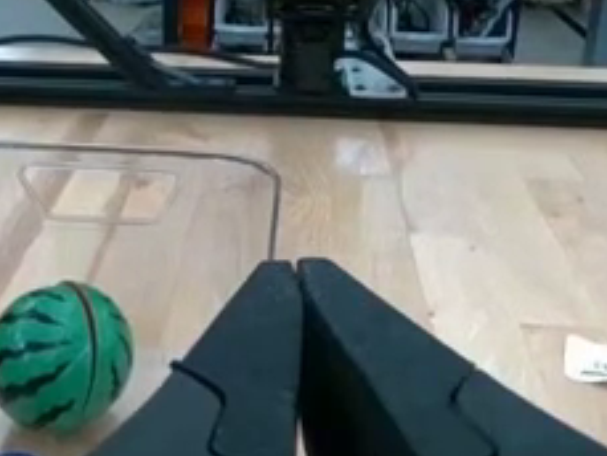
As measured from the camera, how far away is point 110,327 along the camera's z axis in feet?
1.216

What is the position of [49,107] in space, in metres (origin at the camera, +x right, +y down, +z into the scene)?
(-0.228, -0.108, 0.741)

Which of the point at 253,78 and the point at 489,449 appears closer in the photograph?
the point at 489,449

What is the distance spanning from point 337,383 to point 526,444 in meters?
0.022

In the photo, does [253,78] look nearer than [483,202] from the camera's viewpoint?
No

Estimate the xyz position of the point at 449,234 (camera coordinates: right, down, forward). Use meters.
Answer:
(0.091, 0.003, 0.567)

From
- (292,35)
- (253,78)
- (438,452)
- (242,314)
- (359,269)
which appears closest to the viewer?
(438,452)

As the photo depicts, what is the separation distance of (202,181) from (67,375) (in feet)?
0.928

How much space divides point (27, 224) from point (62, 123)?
188 mm

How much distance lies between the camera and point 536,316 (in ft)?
1.595

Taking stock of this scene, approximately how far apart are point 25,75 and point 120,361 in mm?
481

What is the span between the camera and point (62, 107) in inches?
29.25

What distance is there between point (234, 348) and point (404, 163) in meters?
0.602

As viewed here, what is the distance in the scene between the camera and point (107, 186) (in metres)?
0.603

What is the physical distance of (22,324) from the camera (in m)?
0.355

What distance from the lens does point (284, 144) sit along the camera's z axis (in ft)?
2.275

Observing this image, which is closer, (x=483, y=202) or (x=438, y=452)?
(x=438, y=452)

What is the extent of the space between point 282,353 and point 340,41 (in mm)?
687

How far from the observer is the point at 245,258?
0.526 meters

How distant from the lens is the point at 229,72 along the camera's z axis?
0.798 metres

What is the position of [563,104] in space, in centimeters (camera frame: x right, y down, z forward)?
(22.3, -10.9, 76.8)

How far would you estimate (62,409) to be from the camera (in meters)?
0.360

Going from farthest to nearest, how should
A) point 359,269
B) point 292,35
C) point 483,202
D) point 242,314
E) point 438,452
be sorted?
point 292,35 → point 483,202 → point 359,269 → point 242,314 → point 438,452
